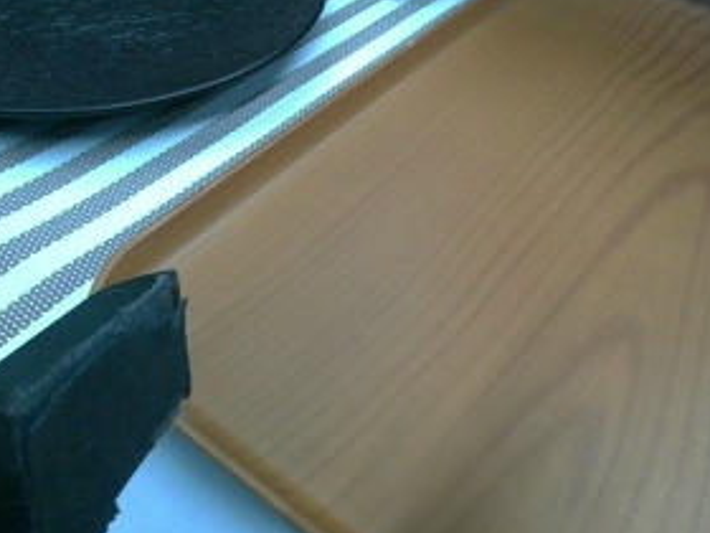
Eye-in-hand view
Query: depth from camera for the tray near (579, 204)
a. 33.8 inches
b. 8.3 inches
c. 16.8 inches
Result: b.
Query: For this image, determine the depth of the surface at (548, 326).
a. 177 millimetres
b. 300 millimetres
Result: a.
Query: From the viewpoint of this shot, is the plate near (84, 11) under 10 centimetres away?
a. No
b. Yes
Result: a.
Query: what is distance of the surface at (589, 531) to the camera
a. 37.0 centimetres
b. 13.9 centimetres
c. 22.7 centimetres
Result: b.
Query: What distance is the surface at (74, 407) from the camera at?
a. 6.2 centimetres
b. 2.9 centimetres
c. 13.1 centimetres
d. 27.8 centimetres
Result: a.
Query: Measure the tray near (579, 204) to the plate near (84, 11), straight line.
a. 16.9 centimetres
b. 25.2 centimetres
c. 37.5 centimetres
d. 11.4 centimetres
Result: b.
